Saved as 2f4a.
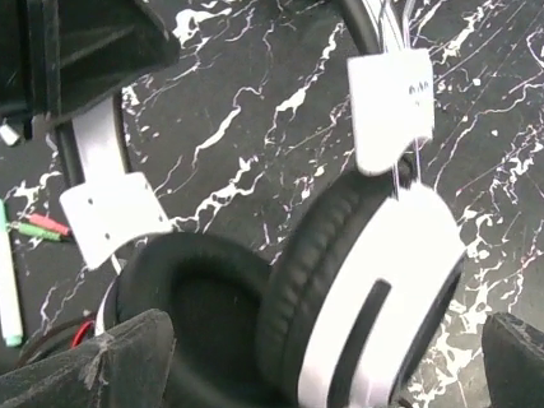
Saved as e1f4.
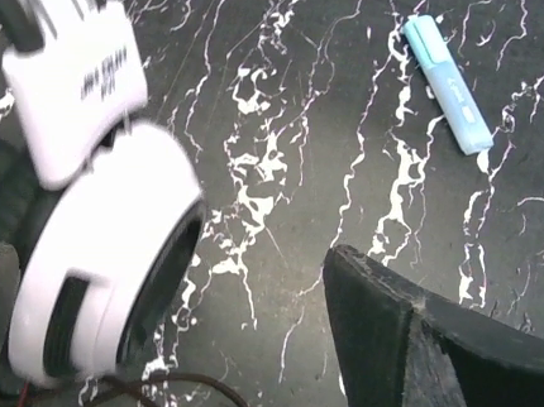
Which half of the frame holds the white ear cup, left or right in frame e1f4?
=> left
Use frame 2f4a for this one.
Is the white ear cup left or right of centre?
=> right
